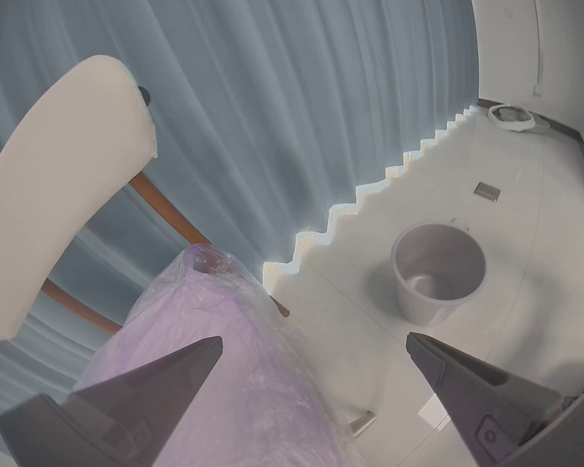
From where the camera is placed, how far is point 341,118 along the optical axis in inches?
23.69

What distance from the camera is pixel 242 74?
42.8cm

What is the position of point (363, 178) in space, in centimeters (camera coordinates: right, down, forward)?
(33.5, -26.2, 88.8)

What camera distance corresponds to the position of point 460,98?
0.997 metres

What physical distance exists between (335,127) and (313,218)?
1.117 feet

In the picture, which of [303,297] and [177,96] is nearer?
[177,96]

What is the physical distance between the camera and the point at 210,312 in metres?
0.229

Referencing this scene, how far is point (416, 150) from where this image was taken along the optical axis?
96.2 cm

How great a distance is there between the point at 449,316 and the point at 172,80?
2.981 feet

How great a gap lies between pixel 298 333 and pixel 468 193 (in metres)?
0.935

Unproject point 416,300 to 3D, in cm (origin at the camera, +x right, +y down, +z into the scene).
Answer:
(25.8, 14.0, 35.4)

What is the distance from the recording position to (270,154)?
0.596 metres

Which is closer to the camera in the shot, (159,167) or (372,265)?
(159,167)

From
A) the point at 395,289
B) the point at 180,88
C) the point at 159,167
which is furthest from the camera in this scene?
the point at 395,289

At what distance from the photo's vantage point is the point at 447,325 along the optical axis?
0.423m

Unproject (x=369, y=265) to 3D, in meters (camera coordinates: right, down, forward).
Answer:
(0.274, 0.112, 0.666)

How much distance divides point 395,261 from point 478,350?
36.9 centimetres

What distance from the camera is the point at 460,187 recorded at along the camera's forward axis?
2.389 feet

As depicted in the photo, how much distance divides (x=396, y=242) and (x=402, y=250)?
1.33 inches

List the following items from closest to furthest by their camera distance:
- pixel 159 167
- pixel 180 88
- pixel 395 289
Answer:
pixel 180 88 < pixel 159 167 < pixel 395 289

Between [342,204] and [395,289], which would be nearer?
[395,289]

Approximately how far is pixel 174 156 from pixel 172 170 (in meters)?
0.040

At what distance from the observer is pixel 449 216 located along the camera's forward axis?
0.654 m
